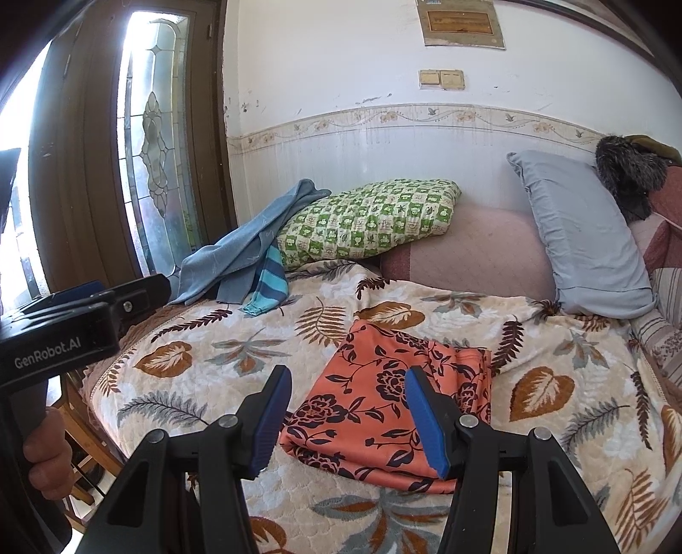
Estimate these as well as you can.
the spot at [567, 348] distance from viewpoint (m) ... 0.403
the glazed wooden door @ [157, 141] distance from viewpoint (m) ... 0.737
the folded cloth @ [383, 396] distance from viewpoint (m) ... 0.317
